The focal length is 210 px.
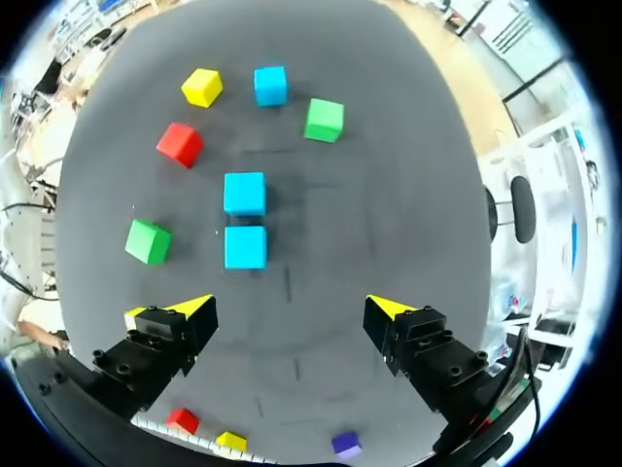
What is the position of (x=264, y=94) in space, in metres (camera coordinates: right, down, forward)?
(-0.033, -0.129, 0.169)

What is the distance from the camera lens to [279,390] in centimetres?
16.1

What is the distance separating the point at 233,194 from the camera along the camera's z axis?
0.148m

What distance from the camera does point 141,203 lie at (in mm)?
167

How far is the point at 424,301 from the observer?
0.183 metres

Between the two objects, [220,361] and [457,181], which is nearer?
[220,361]

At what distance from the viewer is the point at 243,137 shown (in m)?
0.183

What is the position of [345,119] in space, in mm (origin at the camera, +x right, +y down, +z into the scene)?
(50, -115, 194)

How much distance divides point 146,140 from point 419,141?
1.053ft

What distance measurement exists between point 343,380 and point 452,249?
0.192m

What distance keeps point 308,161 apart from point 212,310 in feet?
0.489

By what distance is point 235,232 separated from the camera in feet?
0.477

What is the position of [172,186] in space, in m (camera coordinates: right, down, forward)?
(-0.123, -0.040, 0.172)

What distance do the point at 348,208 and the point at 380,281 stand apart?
0.251 ft

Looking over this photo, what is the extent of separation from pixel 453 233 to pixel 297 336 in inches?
8.17

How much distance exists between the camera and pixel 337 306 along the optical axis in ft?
0.577

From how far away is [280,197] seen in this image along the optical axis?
18.1 cm

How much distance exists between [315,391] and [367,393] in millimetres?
64

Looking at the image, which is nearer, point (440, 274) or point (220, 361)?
point (220, 361)

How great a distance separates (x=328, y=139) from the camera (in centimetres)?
18.3
